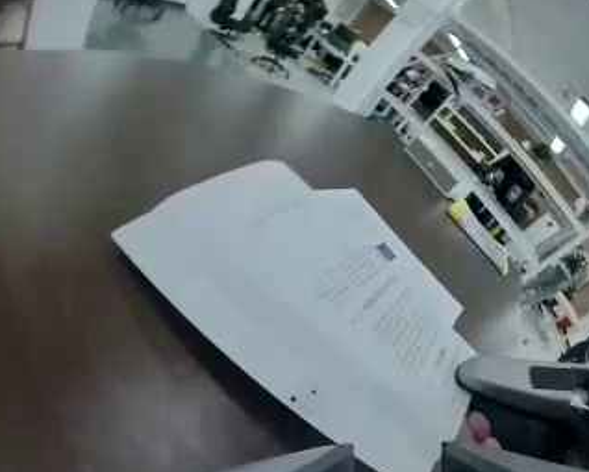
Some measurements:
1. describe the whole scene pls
The view is tilted over a dark, slightly glossy brown table with white paper sheets on it, at least one of them printed with text. Gripper parts show along the bottom edge, with what looks like a fingertip near the lower right. Behind the table is a bright room with office chairs, a white pillar and cluttered shelves or desks.
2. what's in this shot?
White printed papers lying on a dark brown table in an office-like room, with parts of a gripper at the bottom edge.
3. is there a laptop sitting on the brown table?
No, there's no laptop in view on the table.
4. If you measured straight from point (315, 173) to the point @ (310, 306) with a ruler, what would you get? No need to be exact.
0.26 m
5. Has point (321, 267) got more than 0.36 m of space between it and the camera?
no
